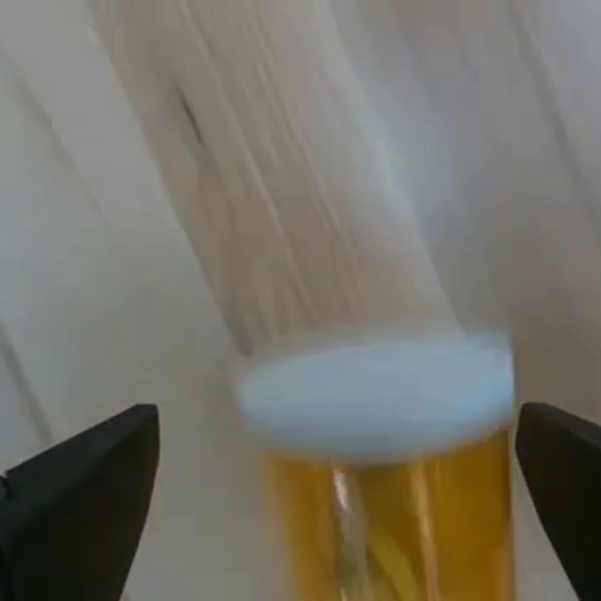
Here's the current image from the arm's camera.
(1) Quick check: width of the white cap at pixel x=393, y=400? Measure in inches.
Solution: 0.9 inches, roughly.
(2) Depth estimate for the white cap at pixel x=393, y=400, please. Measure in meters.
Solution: It's about 0.112 meters away.
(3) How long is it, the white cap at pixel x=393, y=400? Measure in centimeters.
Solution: My estimate is 5.5 centimeters.
